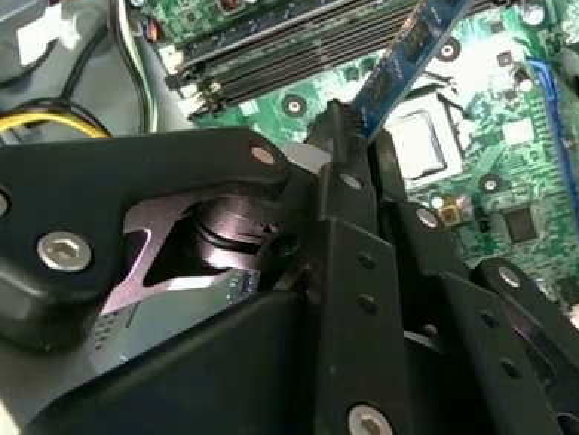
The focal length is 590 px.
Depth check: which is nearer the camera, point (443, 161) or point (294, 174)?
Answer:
Measured from the camera, the closer of point (443, 161) and point (294, 174) is point (294, 174).
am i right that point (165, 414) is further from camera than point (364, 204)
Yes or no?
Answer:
no
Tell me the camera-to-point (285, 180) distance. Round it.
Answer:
Point (285, 180) has a depth from the camera of 12 centimetres.
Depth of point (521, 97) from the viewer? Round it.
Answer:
In camera coordinates, point (521, 97) has a depth of 27 centimetres.
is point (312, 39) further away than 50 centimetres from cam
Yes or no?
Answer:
no
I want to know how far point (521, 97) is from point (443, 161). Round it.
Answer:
The direct distance between point (521, 97) and point (443, 161) works out to 5 centimetres.
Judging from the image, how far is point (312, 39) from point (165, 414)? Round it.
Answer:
A string stretched from point (312, 39) to point (165, 414) would measure 21 centimetres.
